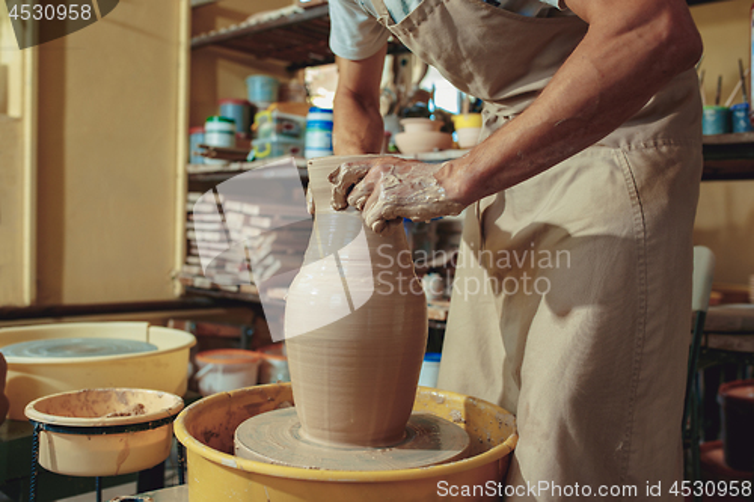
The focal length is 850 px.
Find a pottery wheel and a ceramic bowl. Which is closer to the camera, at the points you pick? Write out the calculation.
Pottery wheel: pixel (314, 456), depth ~ 106.5 cm
Ceramic bowl: pixel (422, 142), depth ~ 235.0 cm
Depths: 106.5 < 235.0
Closer to the camera: pottery wheel
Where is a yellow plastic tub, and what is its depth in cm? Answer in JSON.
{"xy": [337, 486], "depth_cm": 94.8}
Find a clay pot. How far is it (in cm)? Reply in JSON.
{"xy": [355, 326], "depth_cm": 106.0}
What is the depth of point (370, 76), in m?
1.487
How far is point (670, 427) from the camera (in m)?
1.097
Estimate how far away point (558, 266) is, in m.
1.088
